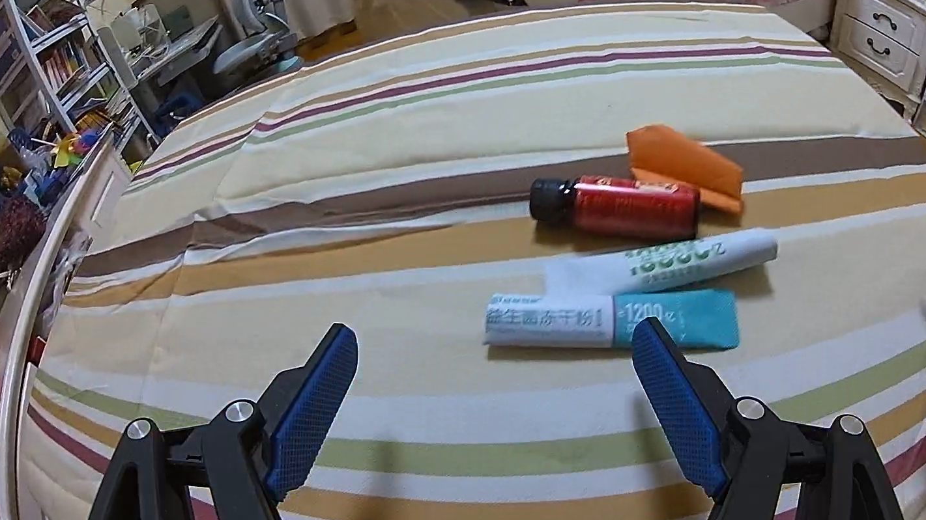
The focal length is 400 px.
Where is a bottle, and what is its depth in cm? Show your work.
Position in the image: (594, 204)
Edges: (611, 234), (617, 179)
Size in pixels = √((617 - 611)² + (234 - 179)²) = 55 px
Physical size ≈ 2.2 cm
Distance = focal length · physical size / size in pixels = 400 · 2.2 / 55 = 16.0 cm
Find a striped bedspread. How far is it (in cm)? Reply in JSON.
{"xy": [486, 489], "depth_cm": 10.9}
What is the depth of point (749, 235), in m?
0.13
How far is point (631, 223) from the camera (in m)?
0.15
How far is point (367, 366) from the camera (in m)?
0.15
